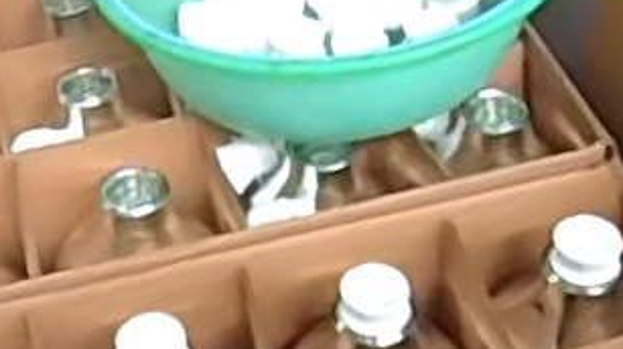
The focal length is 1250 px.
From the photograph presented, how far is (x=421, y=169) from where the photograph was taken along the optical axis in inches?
38.23

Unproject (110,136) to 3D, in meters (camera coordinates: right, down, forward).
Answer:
(-0.167, -0.031, 1.031)

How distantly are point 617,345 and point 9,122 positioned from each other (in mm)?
563

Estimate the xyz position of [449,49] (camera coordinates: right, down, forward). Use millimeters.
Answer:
(93, -85, 853)

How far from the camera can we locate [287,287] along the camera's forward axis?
0.914 m

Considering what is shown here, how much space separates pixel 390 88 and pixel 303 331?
0.620ft

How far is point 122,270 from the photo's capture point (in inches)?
33.20

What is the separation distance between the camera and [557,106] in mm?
1019

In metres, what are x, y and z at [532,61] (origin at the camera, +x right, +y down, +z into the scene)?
(0.180, -0.092, 1.031)

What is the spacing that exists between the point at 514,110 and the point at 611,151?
3.40 inches

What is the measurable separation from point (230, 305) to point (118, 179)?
0.123 metres

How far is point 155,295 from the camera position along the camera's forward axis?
0.853m

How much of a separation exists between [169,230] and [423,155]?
20.4cm

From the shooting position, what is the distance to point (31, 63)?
1.093 meters

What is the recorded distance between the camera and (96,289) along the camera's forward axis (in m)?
0.841

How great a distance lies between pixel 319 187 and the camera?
0.939 metres

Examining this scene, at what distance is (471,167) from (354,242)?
0.127 metres

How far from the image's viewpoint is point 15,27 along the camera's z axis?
1.198m
